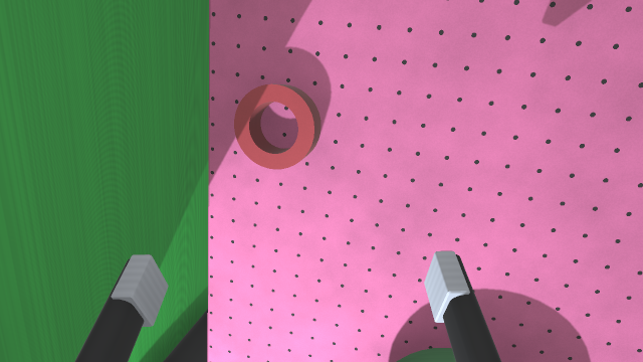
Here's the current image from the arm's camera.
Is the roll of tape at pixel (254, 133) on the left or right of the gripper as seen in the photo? left
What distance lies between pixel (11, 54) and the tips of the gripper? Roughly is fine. 30 cm
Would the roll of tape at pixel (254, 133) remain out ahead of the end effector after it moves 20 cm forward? no
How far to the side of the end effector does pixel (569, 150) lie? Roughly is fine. right by 15 cm
